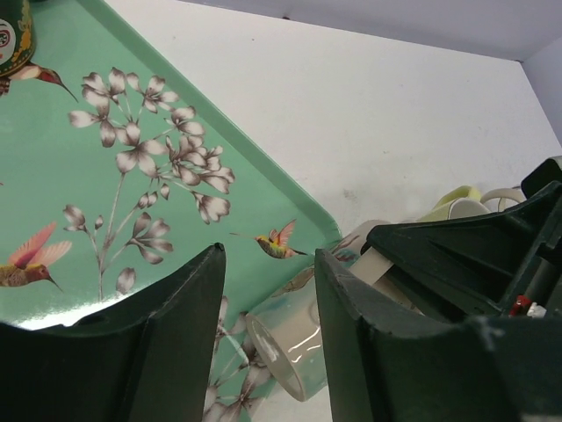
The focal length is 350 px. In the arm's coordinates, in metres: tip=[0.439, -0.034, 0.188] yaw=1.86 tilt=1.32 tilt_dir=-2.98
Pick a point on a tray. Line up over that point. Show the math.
Tray: at (135, 164)
Where the gripper would land: (187, 305)
Gap right in the picture ~ -0.060 m
Gap up in the picture ~ 0.117 m
Picture right, in the arm's axes = (cos(yaw), sin(yaw)) = (cos(1.86), sin(1.86)) = (-0.285, 0.958)
Picture up, in the arm's axes = (-sin(yaw), cos(yaw)) = (-0.958, -0.285)
Move = gap right * picture right + gap up * picture up = -0.060 * (-0.285, 0.958) + 0.117 * (-0.958, -0.285) = (-0.095, -0.091) m
New position = tip + move = (0.439, -0.034) + (-0.095, -0.091) = (0.344, -0.125) m
Distance to move = sqrt((-0.095)**2 + (-0.091)**2) = 0.132 m
Lined up to begin with (within 0.02 m)? 0.132 >= 0.02, so no
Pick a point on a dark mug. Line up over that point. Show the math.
Dark mug: at (18, 43)
Where the gripper would land: (187, 305)
Gap right in the picture ~ -0.160 m
Gap up in the picture ~ 0.183 m
Picture right, in the arm's axes = (cos(yaw), sin(yaw)) = (cos(1.86), sin(1.86)) = (-0.285, 0.958)
Picture up, in the arm's axes = (-sin(yaw), cos(yaw)) = (-0.958, -0.285)
Move = gap right * picture right + gap up * picture up = -0.160 * (-0.285, 0.958) + 0.183 * (-0.958, -0.285) = (-0.130, -0.205) m
New position = tip + move = (0.439, -0.034) + (-0.130, -0.205) = (0.309, -0.239) m
Distance to move = sqrt((-0.130)**2 + (-0.205)**2) = 0.243 m
Lined up to begin with (within 0.02 m)? 0.243 >= 0.02, so no
